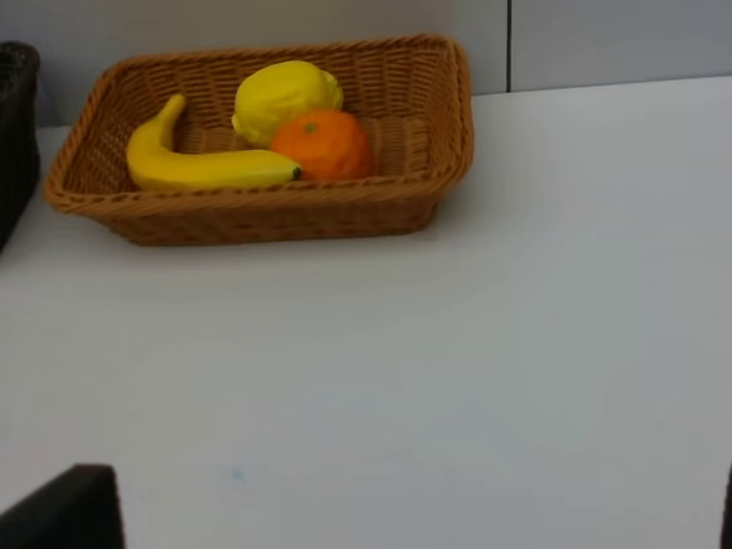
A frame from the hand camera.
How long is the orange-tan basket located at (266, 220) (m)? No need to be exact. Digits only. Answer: 0.30
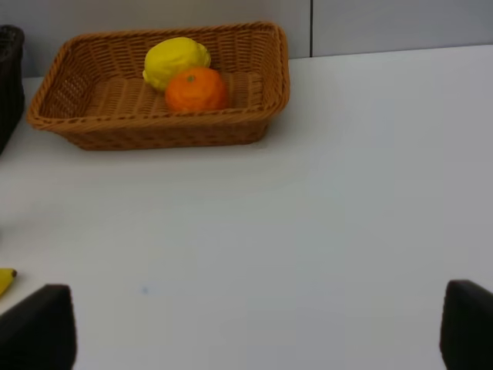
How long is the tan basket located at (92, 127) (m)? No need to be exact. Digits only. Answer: 0.30
